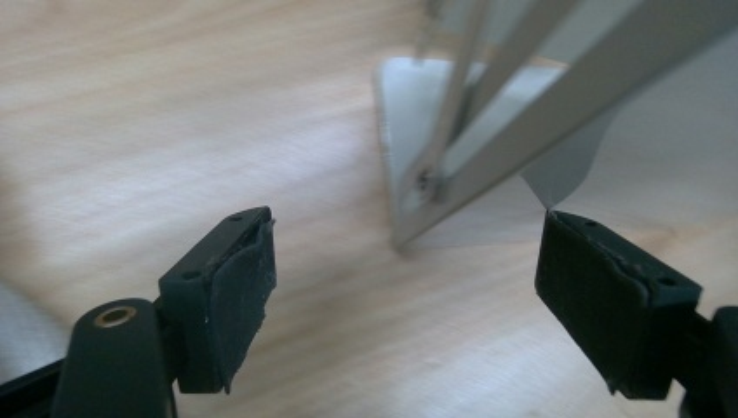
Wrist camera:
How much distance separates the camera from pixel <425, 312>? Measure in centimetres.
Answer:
about 14.3 cm
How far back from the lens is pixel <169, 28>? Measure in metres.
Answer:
about 0.151 m
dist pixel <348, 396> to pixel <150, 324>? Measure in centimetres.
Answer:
about 8.8 cm
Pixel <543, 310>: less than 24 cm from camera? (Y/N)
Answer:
Y
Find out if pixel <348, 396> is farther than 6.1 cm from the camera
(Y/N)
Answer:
Y
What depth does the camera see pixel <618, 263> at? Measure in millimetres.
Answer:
about 71 mm
